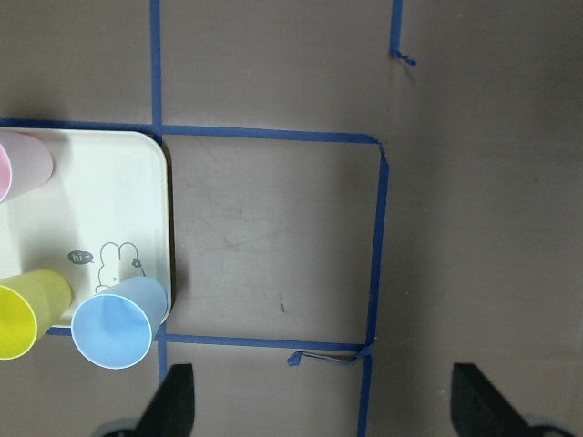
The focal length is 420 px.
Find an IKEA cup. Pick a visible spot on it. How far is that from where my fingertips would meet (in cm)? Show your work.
Where the fingertips would meet: pixel (326, 371), depth ≈ 16.0 cm
IKEA cup: pixel (25, 158), depth ≈ 39.4 cm
Ahead = object depth - fingertip depth = 39.4 - 16.0 = 23.4 cm
Right of the fingertips ≈ -26.4 cm
Down from the fingertips ≈ -11.5 cm
Total distance = sqrt(ahead^2 + right^2 + down^2) = sqrt(23.4^2 + (-26.4)^2 + (-11.5)^2) = 37.1 cm
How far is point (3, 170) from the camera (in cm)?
40.0
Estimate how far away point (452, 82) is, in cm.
42.8
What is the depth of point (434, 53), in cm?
42.3
